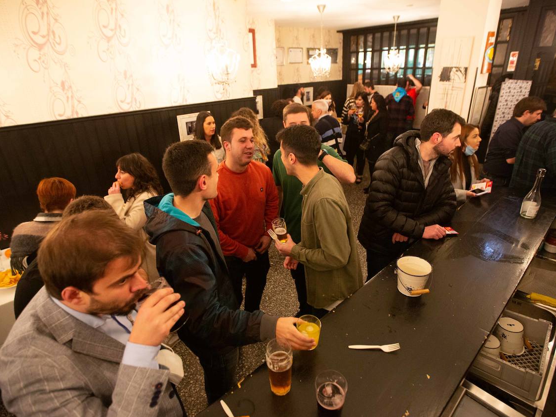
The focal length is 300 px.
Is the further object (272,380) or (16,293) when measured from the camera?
(16,293)

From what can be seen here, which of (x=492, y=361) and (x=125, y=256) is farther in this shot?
(x=492, y=361)

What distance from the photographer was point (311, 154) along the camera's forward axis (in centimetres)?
171

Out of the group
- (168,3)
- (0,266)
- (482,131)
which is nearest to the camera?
(0,266)

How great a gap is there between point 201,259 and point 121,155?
11.1ft

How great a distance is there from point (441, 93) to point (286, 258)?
4220 millimetres

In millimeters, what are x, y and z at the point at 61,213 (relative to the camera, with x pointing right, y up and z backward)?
(-1317, -31, -1849)

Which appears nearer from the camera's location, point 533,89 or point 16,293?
point 16,293

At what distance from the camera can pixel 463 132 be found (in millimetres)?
2708

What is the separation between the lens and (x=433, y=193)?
6.92 feet

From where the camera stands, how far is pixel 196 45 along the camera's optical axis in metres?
4.26

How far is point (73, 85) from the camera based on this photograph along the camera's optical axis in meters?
3.47

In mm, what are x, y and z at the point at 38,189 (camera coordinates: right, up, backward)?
(-1558, 126, -1982)

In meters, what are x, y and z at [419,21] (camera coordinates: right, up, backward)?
(3.95, 5.22, -8.12)

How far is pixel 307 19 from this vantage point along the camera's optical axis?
24.2 feet

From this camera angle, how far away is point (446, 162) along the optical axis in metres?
2.10

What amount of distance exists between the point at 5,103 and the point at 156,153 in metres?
1.64

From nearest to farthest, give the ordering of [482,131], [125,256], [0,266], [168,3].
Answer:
[125,256] → [0,266] → [168,3] → [482,131]

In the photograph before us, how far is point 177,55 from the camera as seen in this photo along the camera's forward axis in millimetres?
4139

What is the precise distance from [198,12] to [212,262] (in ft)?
13.8

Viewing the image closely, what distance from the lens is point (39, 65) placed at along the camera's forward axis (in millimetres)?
3208

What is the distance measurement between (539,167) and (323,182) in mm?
2252

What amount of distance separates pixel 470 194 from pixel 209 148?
7.26 ft
